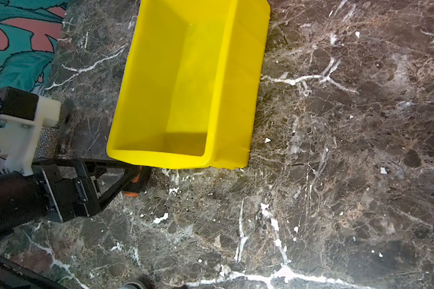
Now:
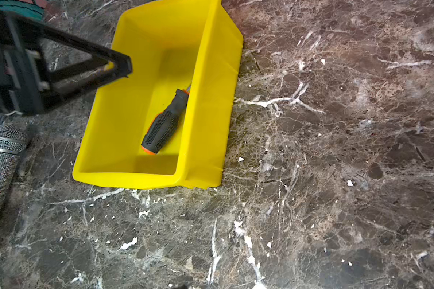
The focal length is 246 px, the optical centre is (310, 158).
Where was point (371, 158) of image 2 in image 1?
[409, 144]
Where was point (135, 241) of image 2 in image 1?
[166, 216]
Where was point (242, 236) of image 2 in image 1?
[269, 219]
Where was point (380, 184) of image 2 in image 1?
[417, 173]
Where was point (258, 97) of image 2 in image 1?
[286, 75]
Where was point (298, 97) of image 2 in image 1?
[328, 75]
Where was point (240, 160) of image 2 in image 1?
[266, 141]
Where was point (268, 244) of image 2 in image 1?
[295, 228]
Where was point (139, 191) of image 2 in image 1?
[168, 169]
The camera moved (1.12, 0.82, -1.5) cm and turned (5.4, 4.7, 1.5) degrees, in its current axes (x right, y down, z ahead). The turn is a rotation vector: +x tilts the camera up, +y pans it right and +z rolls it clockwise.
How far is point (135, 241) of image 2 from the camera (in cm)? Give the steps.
Match in image 1: (166, 216)
Lens distortion: small, but non-square pixels can throw off triangulation
Depth by eye ≈ 34.8 cm
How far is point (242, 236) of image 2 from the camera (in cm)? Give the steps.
Match in image 1: (269, 219)
Lens distortion: small, but non-square pixels can throw off triangulation
Depth by eye ≈ 29.8 cm
